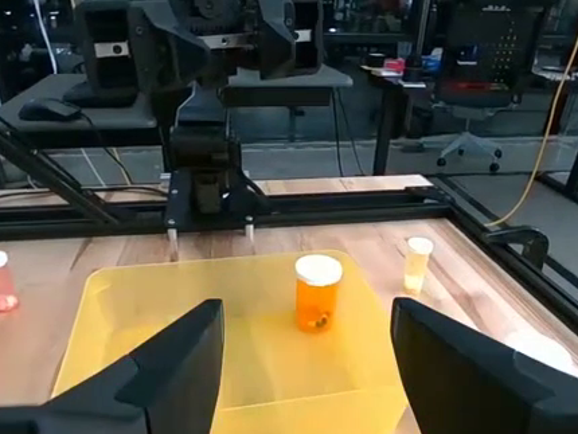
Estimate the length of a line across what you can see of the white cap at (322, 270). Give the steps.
Actual span ≈ 4.3 cm
Endpoints: (296, 270), (342, 270)
Span in pixels = 342 - 296 = 46 px
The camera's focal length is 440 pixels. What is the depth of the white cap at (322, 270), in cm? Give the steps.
Distance from the camera = focal length · actual span / span in pixels = 440 · 4.3 / 46 = 41.1 cm
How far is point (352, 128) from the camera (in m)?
3.444
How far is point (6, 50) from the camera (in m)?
3.028
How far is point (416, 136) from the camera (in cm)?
344.8
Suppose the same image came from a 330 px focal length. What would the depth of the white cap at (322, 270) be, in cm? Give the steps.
Distance from the camera = focal length · actual span / span in pixels = 330 · 4.3 / 46 = 30.8 cm
